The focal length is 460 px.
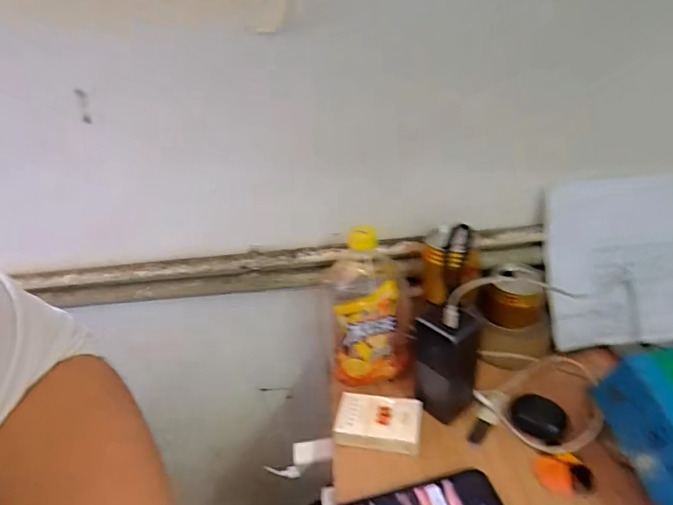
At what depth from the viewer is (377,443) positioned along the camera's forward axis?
19.72 inches

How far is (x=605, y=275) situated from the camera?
1.949ft

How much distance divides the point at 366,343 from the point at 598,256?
1.043 ft

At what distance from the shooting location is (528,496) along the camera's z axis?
444mm

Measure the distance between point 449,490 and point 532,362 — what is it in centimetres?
19.1

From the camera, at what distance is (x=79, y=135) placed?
0.529 meters

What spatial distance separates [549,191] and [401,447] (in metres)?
0.350

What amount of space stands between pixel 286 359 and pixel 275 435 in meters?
0.153

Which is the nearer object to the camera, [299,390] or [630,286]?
[630,286]

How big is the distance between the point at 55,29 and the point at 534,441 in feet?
2.155

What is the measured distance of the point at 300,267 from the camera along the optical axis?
0.599 metres

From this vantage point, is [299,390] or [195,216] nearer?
[195,216]

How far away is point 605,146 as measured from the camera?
558 mm

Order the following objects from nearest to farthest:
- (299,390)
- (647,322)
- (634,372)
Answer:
(634,372) → (647,322) → (299,390)

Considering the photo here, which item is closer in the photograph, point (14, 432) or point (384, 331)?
point (14, 432)

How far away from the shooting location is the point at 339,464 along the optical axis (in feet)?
1.707

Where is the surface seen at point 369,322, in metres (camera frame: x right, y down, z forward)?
(0.038, 0.080, 0.534)

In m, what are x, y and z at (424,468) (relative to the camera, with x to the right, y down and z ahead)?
(0.092, 0.226, 0.488)

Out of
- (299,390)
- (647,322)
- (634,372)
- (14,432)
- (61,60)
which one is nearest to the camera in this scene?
(14,432)

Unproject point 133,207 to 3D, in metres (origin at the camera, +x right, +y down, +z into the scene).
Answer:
(-0.270, -0.059, 0.617)

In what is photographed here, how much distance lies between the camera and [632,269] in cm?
58.9

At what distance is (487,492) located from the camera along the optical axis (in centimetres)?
44.8

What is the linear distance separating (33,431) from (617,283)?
62.8 cm
